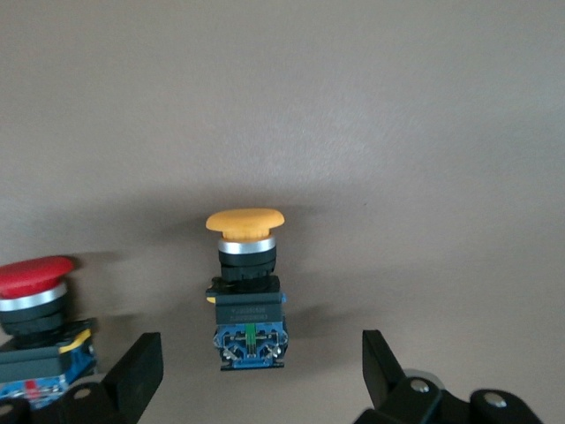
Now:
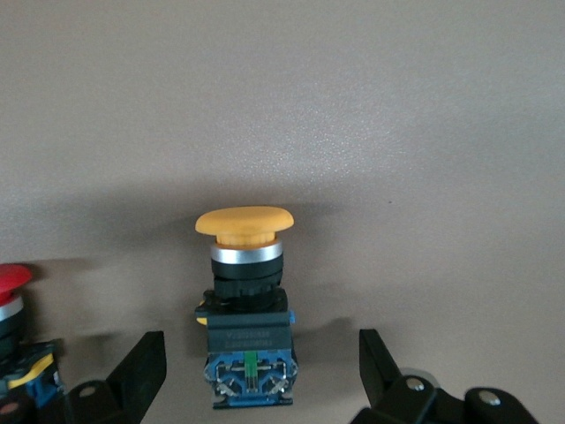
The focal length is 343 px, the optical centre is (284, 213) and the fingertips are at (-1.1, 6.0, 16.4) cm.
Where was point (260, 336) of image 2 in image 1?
[258, 311]
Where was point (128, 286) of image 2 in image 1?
[150, 274]
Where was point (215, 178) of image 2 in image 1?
[221, 186]
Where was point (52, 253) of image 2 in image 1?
[87, 247]
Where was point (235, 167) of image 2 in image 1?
[237, 176]
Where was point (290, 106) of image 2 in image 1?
[282, 126]
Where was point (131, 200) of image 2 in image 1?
[151, 203]
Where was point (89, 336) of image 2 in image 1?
[118, 316]
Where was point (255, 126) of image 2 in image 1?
[253, 143]
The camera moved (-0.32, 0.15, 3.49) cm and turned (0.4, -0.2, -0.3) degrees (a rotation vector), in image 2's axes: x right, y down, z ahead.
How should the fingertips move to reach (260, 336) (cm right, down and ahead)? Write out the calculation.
Match in image 1: (258, 311)
Lens distortion: small
With the camera's turn undone = (258, 311) rotated by (-0.4, 0.2, 0.3) degrees = (259, 313)
Disparity in y = 313 - 336 = -23 px
Pixels from centre = 313 - 213 = 100 px
Depth = (focal length × move down - pixels from centre × move ahead) / disparity = (343 × 0.15 - 100 × 3.49) / (-23) = (51.45 - 349) / (-23) = -297.55 / (-23) = 12.9 cm
Right of the camera = (x - centre x) × depth / focal length = (260 - 284) × 12.9 / 343 = -0.9 cm
Down from the camera = (y - centre y) × depth / focal length = (336 - 213) × 12.9 / 343 = 4.6 cm
From the fingertips = (right, down, depth) - fingertips = (-0.9, 4.6, 12.9) - (-1.1, 6.0, 16.4) = (0.2, -1.4, -3.5) cm
If I closed now, would that point be between the fingertips? maybe
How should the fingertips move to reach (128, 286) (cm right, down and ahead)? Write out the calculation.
Match in image 1: (150, 274)
Lens distortion: small
With the camera's turn undone = (150, 274) rotated by (-0.4, 0.2, 0.3) degrees = (151, 276)
Disparity in x = 151 - 128 = 23 px
Pixels from centre = 151 - 284 = -133 px
Depth = (focal length × move right - pixels from centre × move ahead) / disparity = (343 × (-0.32) - (-133) × 3.49) / 23 = (-109.76 - (-464.17)) / 23 = 354.41 / 23 = 15.4 cm
Right of the camera = (x - centre x) × depth / focal length = (128 - 284) × 15.4 / 343 = -7.0 cm
Down from the camera = (y - centre y) × depth / focal length = (286 - 213) × 15.4 / 343 = 3.3 cm
From the fingertips = (right, down, depth) - fingertips = (-7.0, 3.3, 15.4) - (-1.1, 6.0, 16.4) = (-5.9, -2.7, -1.0) cm
If I closed now, would that point be between the fingertips? no
